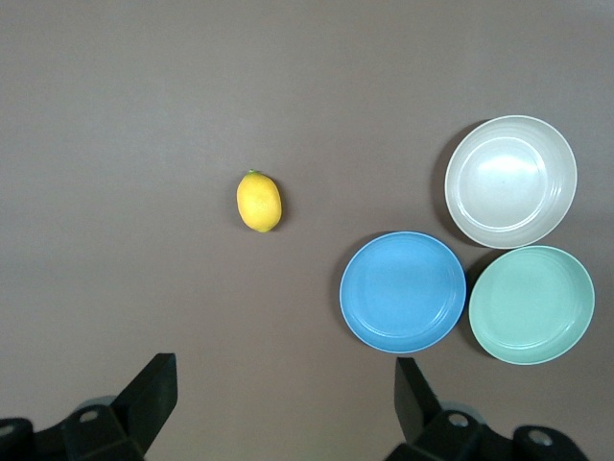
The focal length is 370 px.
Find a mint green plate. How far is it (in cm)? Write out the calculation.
Pixel: (531, 302)
Opposite edges: (469, 305), (593, 305)
Size in pixels = 593 − 469 = 124 px
Actual size ≈ 19.7 cm
Distance from the camera = focal length × actual size ÷ size in pixels = 370 × 19.7 ÷ 124 = 58.8 cm
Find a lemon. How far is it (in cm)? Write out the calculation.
Pixel: (259, 201)
Opposite edges: (259, 172), (259, 230)
Size in pixels = 230 − 172 = 58 px
Actual size ≈ 8.4 cm
Distance from the camera = focal length × actual size ÷ size in pixels = 370 × 8.4 ÷ 58 = 53.6 cm
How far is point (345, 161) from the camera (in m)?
0.571
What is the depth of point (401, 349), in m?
0.603
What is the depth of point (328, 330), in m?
0.616
